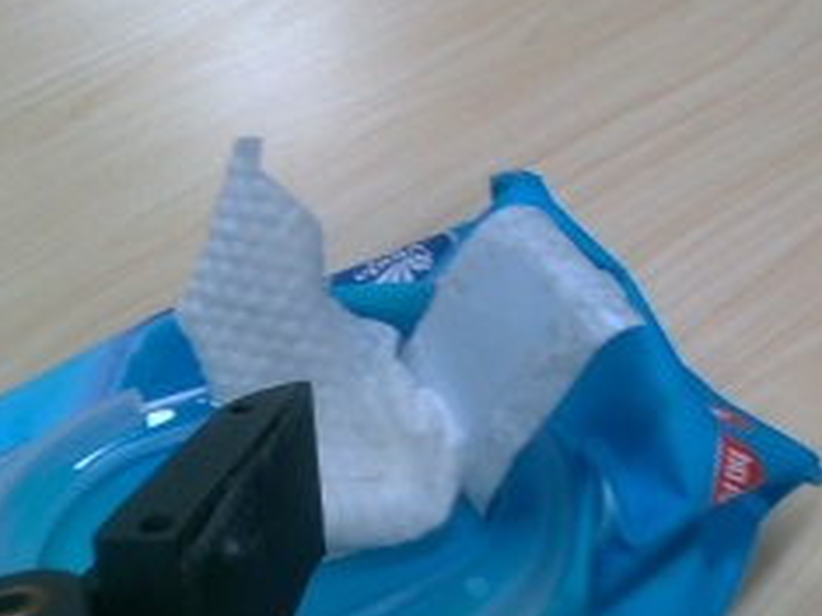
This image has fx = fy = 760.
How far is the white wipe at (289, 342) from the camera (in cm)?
12.2
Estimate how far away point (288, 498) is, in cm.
8.5
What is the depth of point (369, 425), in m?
0.128
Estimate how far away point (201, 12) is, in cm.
28.7
